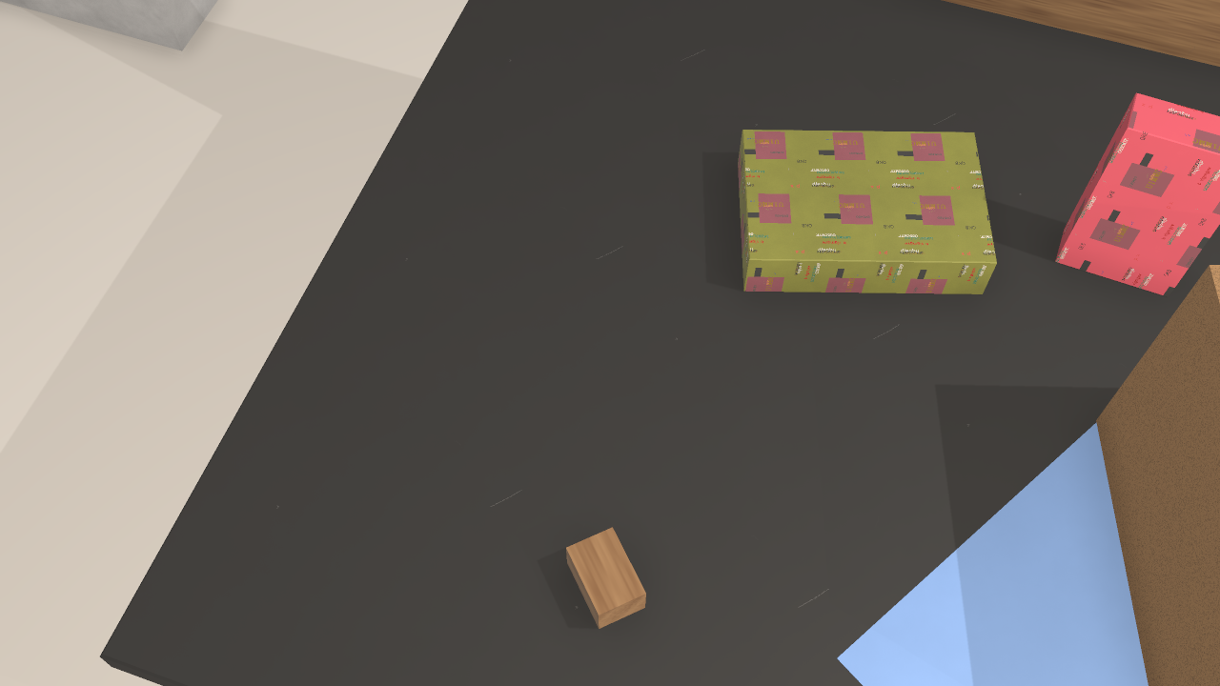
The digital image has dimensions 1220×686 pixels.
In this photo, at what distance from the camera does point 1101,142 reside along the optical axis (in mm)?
1148

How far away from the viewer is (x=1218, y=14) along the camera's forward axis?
1.15 metres

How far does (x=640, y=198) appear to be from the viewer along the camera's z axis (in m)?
1.11

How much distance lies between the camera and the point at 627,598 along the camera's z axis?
0.90 m

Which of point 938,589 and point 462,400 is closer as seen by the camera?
point 938,589

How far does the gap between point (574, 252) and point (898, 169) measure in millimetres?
286

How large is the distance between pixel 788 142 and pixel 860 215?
95 mm

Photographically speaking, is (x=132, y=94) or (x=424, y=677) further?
(x=132, y=94)

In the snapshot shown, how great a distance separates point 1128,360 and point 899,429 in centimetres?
20.5

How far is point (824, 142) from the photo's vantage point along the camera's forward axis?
1.09 m

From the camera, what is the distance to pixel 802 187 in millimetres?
1061

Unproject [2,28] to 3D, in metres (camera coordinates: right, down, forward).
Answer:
(-1.080, -0.560, 2.233)

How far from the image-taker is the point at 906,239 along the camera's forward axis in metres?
1.03

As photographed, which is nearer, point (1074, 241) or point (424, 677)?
point (424, 677)

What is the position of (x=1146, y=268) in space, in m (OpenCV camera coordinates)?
(0.445, -0.062, 1.043)

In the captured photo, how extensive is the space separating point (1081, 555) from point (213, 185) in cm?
155.2

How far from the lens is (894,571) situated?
3.077 feet
